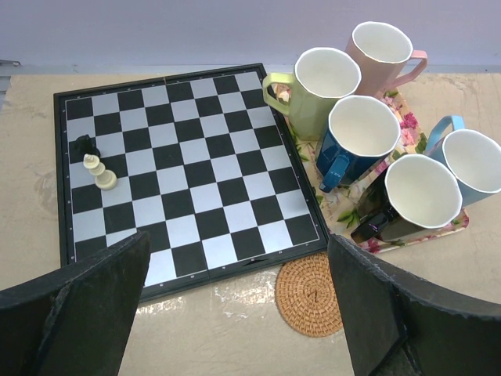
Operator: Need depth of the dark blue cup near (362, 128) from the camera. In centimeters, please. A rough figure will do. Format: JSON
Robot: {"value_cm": 37}
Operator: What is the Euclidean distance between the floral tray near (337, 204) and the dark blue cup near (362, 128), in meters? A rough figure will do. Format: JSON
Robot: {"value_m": 0.11}
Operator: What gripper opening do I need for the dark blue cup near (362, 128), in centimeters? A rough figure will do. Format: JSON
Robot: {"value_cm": 8}
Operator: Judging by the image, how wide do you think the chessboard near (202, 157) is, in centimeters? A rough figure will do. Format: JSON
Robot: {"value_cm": 31}
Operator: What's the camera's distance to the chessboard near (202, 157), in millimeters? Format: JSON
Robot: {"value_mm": 415}
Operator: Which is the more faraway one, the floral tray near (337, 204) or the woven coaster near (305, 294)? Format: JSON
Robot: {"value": "floral tray"}
